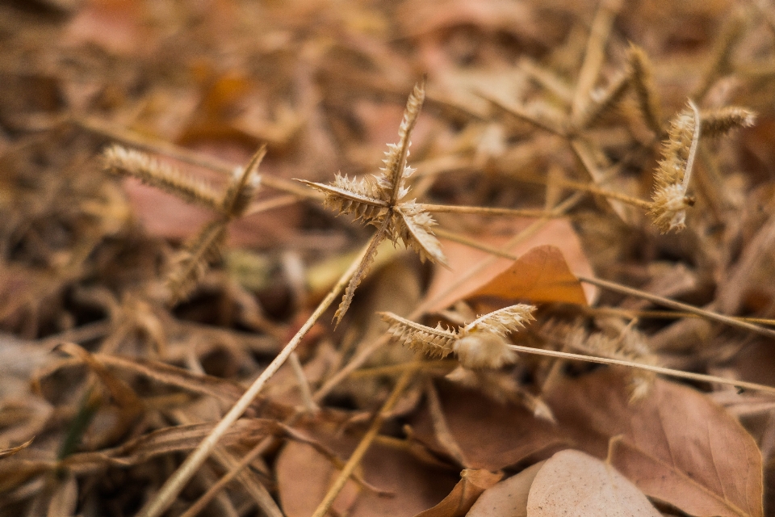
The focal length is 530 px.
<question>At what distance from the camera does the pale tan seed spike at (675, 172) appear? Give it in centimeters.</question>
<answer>6.9 centimeters</answer>
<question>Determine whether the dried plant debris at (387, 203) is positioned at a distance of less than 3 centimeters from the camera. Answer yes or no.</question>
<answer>no</answer>
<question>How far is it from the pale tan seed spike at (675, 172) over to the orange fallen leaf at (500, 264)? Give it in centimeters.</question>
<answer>2.8 centimeters</answer>
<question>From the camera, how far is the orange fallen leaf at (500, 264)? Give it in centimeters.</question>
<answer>8.6 centimeters</answer>
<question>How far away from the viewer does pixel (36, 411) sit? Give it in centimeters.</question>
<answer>9.3 centimeters</answer>
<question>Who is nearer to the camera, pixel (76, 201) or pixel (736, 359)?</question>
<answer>pixel (736, 359)</answer>
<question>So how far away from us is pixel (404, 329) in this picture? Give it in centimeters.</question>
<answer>6.7 centimeters</answer>
